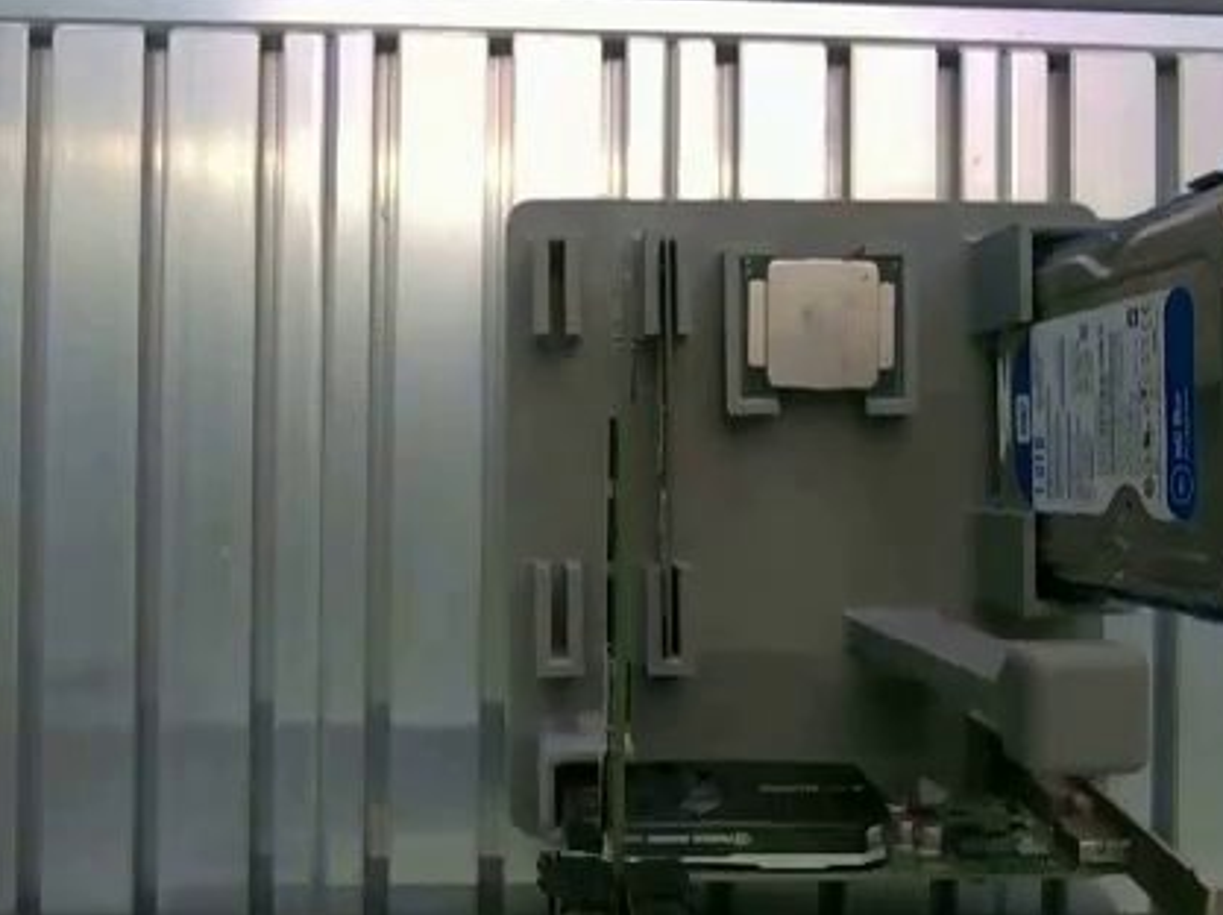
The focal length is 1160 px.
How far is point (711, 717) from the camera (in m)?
0.392
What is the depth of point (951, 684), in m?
0.307
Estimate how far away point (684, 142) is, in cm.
40.5
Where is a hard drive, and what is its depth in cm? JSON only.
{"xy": [1189, 379], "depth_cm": 28.4}
